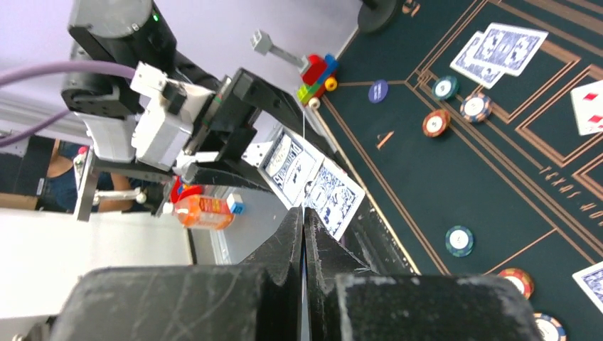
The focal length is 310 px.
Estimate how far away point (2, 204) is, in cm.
234.0
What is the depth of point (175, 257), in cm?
283.1
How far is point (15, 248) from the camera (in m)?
2.19
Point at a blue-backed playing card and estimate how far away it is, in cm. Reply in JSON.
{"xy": [509, 44], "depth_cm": 45.9}
